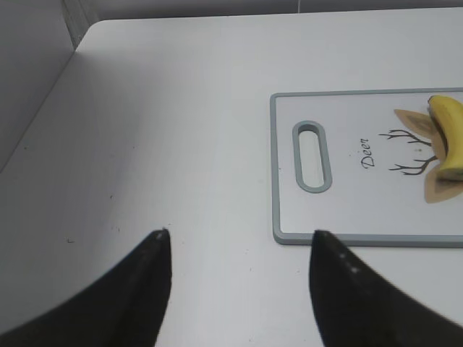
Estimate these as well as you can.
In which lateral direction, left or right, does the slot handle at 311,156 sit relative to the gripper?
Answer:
right
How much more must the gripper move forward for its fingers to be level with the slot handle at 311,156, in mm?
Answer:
294 mm
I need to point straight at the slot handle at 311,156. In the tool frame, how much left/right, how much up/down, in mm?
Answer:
87 mm to the right, then 67 mm down
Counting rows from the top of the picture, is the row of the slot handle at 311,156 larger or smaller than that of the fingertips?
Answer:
smaller
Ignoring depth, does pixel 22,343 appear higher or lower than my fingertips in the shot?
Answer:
lower
